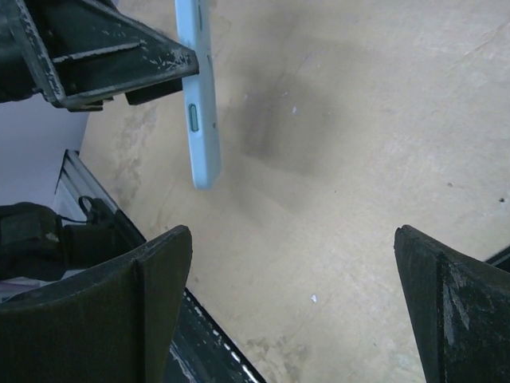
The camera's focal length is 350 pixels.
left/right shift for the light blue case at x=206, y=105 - 6.0 cm left.
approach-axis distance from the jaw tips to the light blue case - 11.5 cm.
